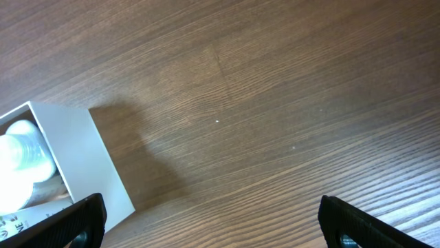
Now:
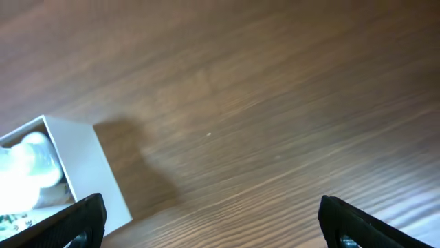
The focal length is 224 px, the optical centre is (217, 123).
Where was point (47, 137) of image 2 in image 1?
[36, 126]
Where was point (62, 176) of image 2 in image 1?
[56, 169]
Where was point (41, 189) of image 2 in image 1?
[34, 184]
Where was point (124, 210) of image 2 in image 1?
[127, 200]
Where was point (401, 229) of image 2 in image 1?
[421, 227]
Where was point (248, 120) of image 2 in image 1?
[261, 106]
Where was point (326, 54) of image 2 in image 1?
[355, 29]
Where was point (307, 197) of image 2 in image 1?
[323, 191]
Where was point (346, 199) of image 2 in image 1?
[366, 194]
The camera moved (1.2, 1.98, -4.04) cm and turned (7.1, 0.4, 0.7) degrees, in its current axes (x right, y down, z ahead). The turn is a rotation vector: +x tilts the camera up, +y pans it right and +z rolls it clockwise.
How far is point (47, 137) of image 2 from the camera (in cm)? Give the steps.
Same point in image 1: (36, 126)
Lens distortion: small
With the camera's turn undone = (36, 126) rotated by (-7.1, -0.4, -0.7) degrees = (32, 156)
Shift in y = 156 − 137 = 19 px
Pixels from centre = 156 − 123 = 33 px
Depth = (focal length × move down − pixels from centre × move ahead) ÷ shift = (224 × 1.98 − 33 × (-4.04)) ÷ 19 = (443.52 − (-133.32)) ÷ 19 = 576.84 ÷ 19 = 30.4 cm
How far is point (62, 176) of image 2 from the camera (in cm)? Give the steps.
Same point in image 1: (56, 169)
Lens distortion: small
With the camera's turn undone = (56, 169) rotated by (-7.1, -0.4, -0.7) degrees = (49, 201)
Shift in y = 201 − 176 = 25 px
Pixels from centre = 201 − 123 = 78 px
Depth = (focal length × move down − pixels from centre × move ahead) ÷ shift = (224 × 1.98 − 78 × (-4.04)) ÷ 25 = (443.52 − (-315.12)) ÷ 25 = 758.64 ÷ 25 = 30.3 cm
